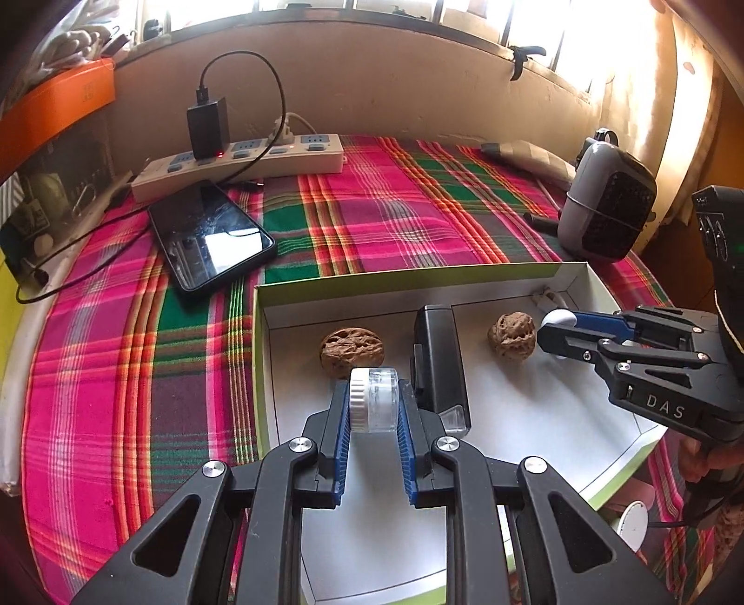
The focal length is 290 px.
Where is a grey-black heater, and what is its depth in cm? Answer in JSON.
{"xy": [604, 205], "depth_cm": 19.5}
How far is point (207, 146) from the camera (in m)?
0.237
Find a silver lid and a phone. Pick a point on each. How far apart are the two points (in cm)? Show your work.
Silver lid: at (360, 399), depth ≈ 11.0 cm
Phone: at (211, 235), depth ≈ 18.9 cm
Difference in the image plane ≈ 15.1 cm
Depth difference = 18.9 - 11.0 = 7.9 cm
Distance = √(difference in the image plane² + depth difference²) = √(15.1² + 7.9²) = 17.0 cm
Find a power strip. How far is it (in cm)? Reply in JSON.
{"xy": [242, 163], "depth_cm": 24.8}
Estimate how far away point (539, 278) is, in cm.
18.4
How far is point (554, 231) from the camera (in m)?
0.271
